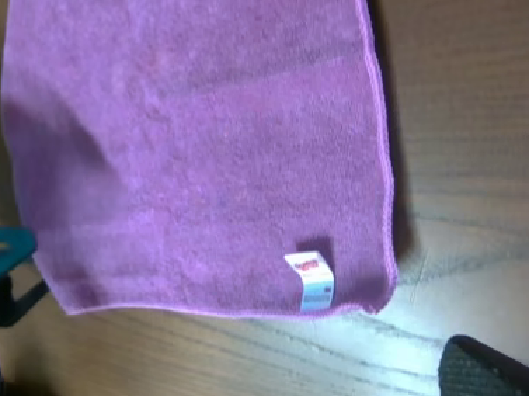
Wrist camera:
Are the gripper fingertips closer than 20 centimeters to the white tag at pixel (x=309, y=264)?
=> Yes
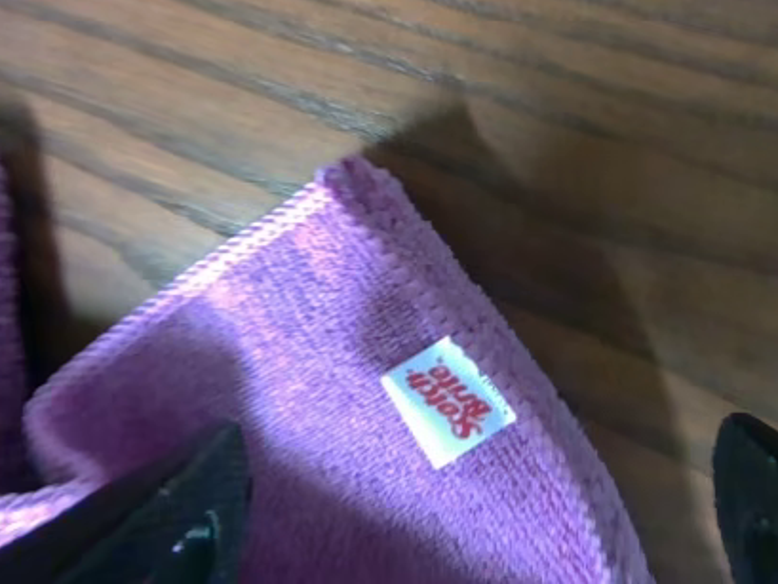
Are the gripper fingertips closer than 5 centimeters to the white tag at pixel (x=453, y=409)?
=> Yes
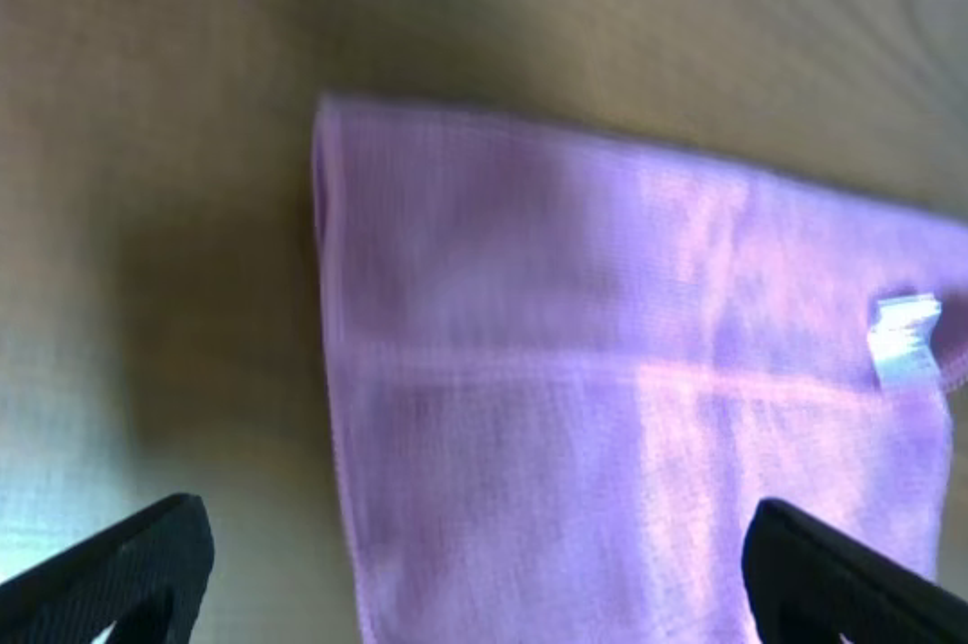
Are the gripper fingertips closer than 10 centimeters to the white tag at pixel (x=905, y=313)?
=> No
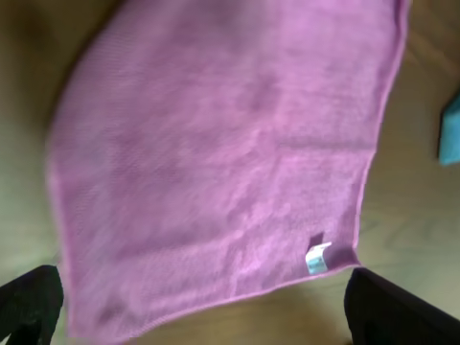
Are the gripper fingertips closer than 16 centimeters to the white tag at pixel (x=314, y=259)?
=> No
